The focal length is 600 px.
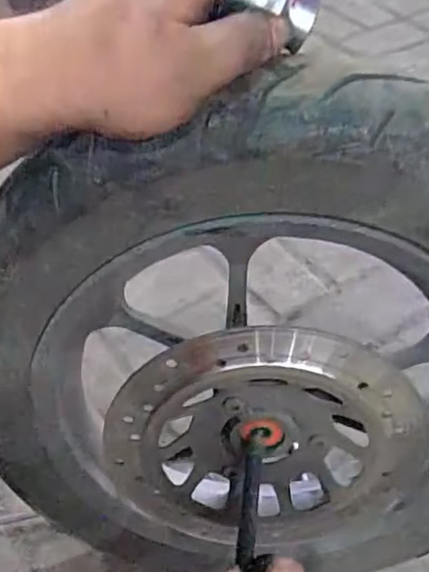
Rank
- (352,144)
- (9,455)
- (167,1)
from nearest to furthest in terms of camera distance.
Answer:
(167,1), (352,144), (9,455)

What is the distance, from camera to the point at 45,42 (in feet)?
0.916

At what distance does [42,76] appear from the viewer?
281 millimetres

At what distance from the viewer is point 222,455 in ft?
1.373

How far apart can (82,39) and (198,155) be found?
6.9 cm

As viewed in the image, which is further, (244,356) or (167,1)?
(244,356)

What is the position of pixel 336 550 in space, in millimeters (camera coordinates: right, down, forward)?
(107, 229, 487)

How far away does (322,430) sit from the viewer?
40.4cm

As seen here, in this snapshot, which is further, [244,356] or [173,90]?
[244,356]

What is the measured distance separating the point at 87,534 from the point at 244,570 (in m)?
0.192

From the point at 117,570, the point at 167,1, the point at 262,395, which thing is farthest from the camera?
the point at 117,570

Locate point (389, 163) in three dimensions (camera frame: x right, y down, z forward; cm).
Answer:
(8.3, -5.5, 30.4)

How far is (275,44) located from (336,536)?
37.3cm

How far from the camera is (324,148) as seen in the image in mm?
302

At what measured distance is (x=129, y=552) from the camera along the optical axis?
19.32 inches

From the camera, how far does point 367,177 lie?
0.309m

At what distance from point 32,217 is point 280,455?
0.757 ft

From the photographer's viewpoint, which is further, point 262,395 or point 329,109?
point 262,395

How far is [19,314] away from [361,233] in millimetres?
201

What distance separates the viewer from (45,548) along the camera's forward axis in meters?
0.588

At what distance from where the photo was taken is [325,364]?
353 mm

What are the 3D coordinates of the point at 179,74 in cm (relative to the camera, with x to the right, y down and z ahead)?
(-1.5, -8.6, 27.6)

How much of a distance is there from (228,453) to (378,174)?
8.49 inches
